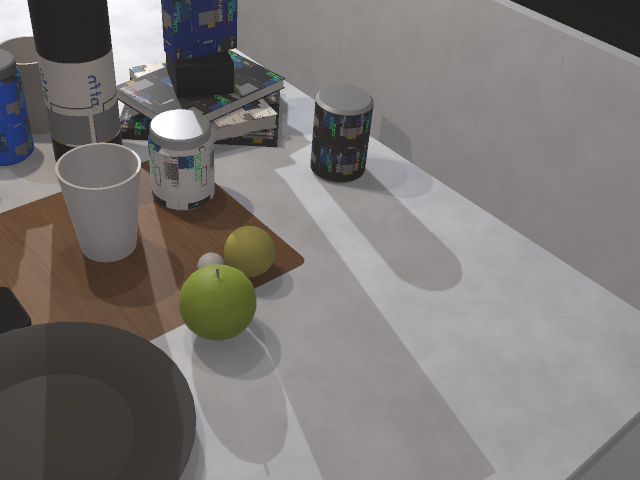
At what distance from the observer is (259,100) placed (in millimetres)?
1090

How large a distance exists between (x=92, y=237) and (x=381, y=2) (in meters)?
0.579

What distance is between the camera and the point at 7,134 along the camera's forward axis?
0.961 m

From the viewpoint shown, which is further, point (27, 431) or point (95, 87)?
point (95, 87)

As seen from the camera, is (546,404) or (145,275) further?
(145,275)

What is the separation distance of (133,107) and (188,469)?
554 millimetres

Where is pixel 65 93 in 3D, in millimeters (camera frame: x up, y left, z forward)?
(175, 303, 918)

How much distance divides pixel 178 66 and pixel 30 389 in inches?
18.96

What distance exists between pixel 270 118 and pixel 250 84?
6.5cm

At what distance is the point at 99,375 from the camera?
0.734m

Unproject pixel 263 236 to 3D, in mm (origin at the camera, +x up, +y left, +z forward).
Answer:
(4, 61, 838)

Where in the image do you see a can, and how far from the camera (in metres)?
(341,133), 0.963 metres

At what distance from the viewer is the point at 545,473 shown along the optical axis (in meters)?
0.693

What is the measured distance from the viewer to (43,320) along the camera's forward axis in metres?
0.791

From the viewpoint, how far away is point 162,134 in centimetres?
88.7

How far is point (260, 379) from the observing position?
75.2cm

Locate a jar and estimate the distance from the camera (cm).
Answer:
(181,159), 89.3 cm

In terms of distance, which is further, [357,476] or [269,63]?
[269,63]

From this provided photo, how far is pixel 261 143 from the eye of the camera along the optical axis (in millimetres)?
1067
